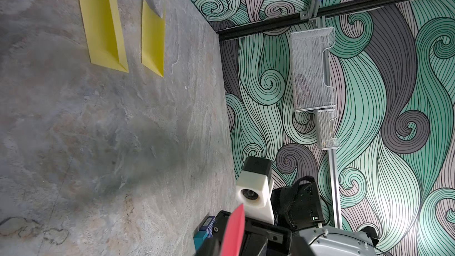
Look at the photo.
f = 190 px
Is the paper at <99, 9> left or right of the gripper, and by how much?
a: 8.5 inches right
b: 8.5 inches left
b

The paper at <99, 9> - up or down from the tool axis in the wrist image?
a: up
b: down
a

Would moving the gripper 14 inches in its pointing direction leave it still before the paper at <99, 9>?
a: No
b: Yes
a

